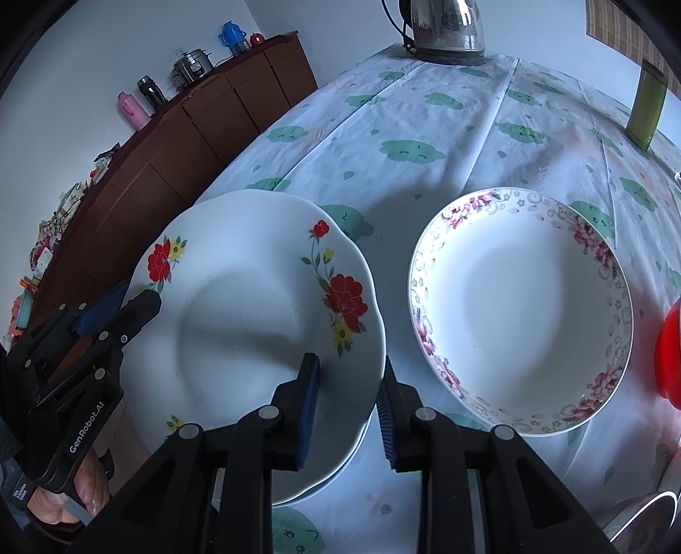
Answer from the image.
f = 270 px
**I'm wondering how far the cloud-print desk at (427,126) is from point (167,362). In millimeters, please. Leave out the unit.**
348

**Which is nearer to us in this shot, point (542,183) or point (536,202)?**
point (536,202)

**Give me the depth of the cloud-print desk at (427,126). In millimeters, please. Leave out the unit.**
270

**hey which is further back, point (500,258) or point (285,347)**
point (500,258)

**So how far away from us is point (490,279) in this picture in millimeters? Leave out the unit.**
168

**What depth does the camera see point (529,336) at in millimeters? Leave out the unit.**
142

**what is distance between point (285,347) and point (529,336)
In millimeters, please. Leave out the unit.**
158

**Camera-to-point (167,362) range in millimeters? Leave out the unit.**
145

